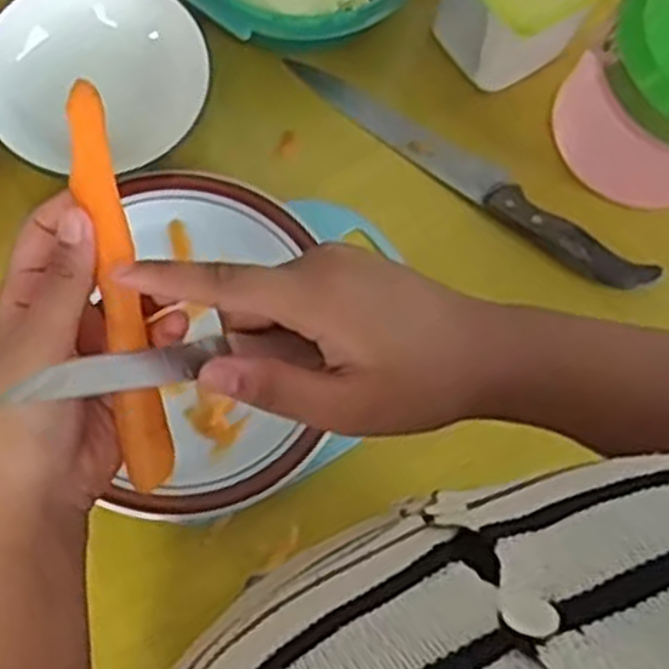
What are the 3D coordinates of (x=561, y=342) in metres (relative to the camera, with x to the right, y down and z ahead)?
(0.088, 0.002, 0.416)

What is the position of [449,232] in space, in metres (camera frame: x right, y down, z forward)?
(0.080, -0.077, 0.739)

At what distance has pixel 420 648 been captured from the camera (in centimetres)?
25.6

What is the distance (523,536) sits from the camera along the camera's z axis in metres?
0.282

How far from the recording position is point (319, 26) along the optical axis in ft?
2.355

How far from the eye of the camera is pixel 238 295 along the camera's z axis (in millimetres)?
370

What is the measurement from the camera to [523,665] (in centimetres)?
24.4

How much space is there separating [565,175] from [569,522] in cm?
53.4

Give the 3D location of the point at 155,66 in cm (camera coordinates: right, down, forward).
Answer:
(-13.4, -20.1, 70.0)

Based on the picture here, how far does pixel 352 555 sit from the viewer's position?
1.064 ft

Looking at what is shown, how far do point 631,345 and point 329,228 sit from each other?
318 mm

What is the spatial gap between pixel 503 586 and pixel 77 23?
559 millimetres

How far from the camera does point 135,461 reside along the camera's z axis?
0.404 m

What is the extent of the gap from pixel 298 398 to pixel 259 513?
29.7 cm

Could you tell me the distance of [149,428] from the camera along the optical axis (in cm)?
40.1

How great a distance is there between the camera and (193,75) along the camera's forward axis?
0.703 m
